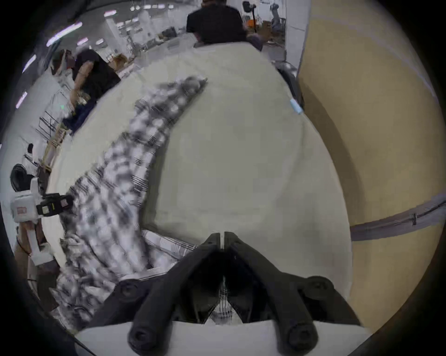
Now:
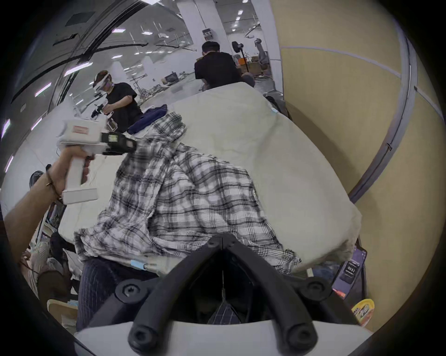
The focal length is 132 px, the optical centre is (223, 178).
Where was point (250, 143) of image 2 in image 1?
[233, 209]
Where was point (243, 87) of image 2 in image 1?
[247, 51]
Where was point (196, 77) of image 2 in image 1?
[187, 31]
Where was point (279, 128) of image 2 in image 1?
[304, 168]
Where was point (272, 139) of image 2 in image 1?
[284, 208]
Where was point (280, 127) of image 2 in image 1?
[306, 166]
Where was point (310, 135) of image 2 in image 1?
[322, 134]
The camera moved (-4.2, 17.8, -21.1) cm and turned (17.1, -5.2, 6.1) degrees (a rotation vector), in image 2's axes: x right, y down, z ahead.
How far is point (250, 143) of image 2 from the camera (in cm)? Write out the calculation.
Match in image 1: (233, 209)
Lens distortion: small
Without the rotation = (233, 209) rotated by (-17.1, 5.2, -6.1) degrees = (253, 254)
Shift in y = 254 − 143 = 111 px
Pixels from centre = 254 − 178 = 76 px
Depth = (focal length × move down − pixels from centre × move ahead) / shift = (132 × 17.8 − 76 × (-21.1)) / 111 = (2349.6 − (-1603.6)) / 111 = 3953.2 / 111 = 35.6 cm
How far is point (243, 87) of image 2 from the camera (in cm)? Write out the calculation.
Match in image 1: (247, 51)
Lens distortion: too large to triangulate
Estimated depth ≈ 76.2 cm
